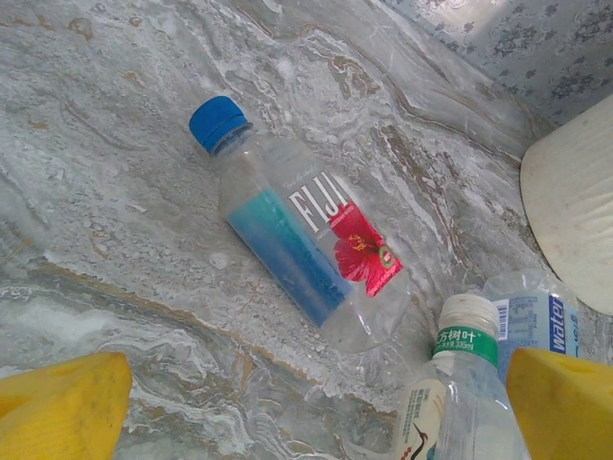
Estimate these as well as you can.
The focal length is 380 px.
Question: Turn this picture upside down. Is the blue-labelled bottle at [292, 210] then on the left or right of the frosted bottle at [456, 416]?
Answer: Right

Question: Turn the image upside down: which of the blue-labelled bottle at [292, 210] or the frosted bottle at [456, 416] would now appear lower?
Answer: The blue-labelled bottle

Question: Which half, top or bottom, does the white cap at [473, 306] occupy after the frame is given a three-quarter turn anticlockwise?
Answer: Bottom

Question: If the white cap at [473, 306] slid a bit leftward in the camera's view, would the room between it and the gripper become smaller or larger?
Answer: Smaller

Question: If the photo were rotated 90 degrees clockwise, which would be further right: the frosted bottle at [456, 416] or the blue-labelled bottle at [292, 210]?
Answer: The blue-labelled bottle

